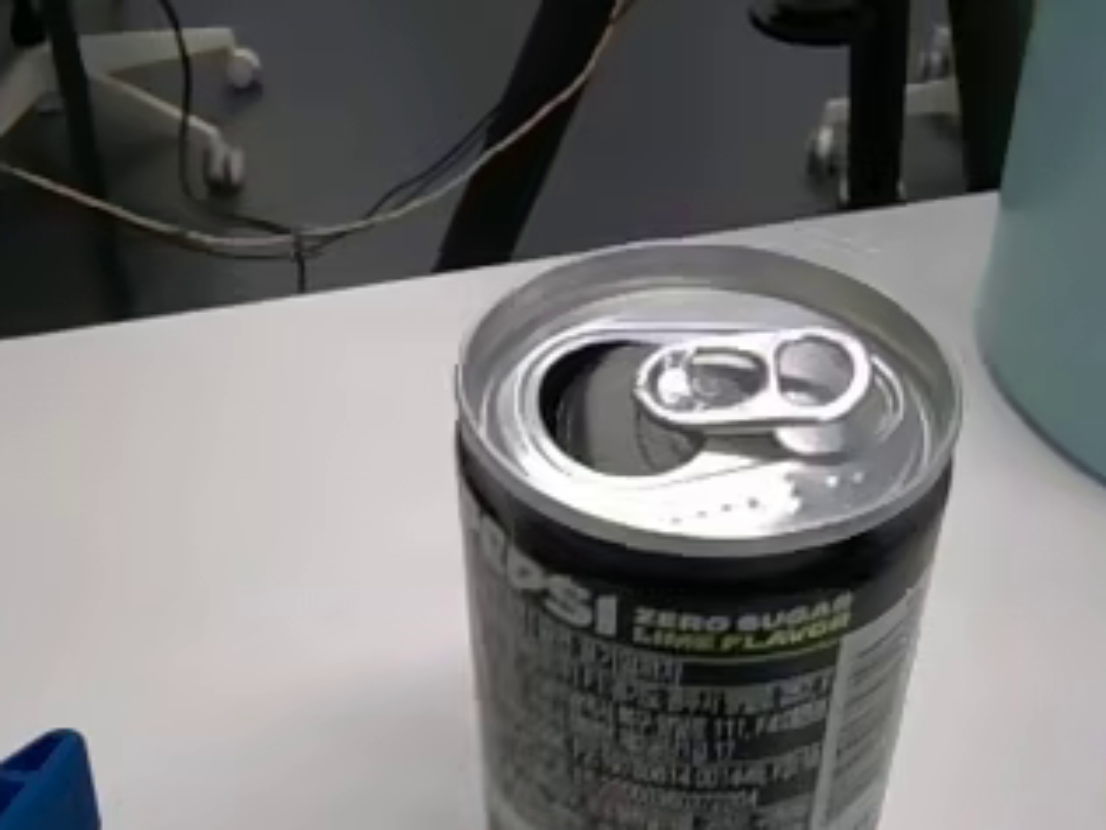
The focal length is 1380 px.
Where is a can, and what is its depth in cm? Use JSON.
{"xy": [698, 555], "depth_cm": 12.4}
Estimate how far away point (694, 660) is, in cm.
13.1
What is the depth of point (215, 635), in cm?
25.2
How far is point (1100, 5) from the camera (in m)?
0.253
